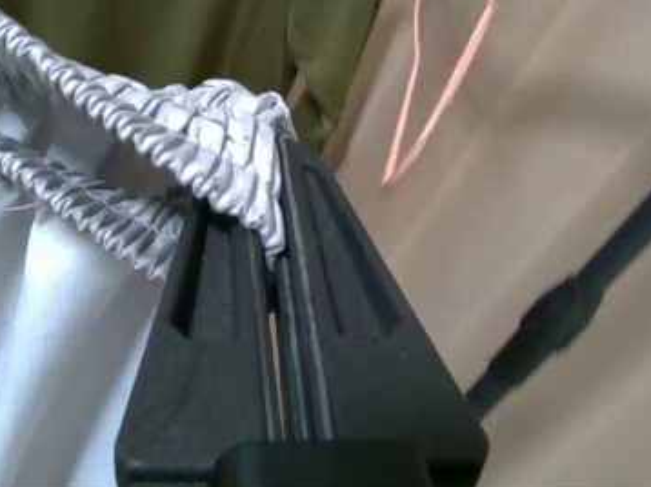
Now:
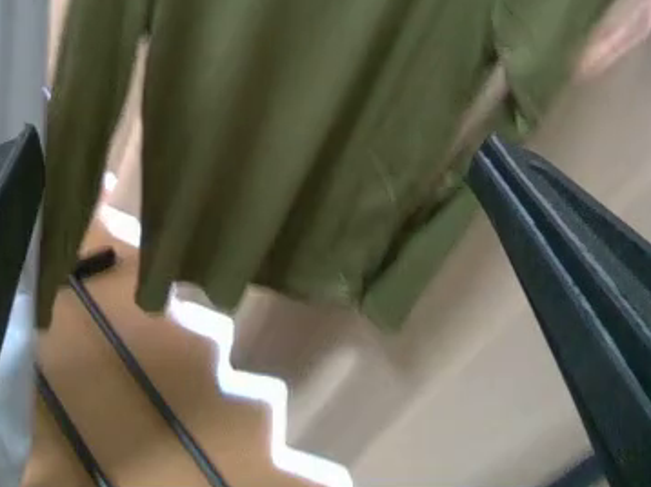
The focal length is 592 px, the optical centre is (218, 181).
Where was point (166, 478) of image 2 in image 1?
out of view
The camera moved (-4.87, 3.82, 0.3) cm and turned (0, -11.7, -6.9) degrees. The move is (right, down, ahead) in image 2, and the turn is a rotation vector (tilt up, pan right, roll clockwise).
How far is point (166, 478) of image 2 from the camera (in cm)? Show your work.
Same point in image 1: out of view, so can't triangulate
Depth by eye: about 89.3 cm
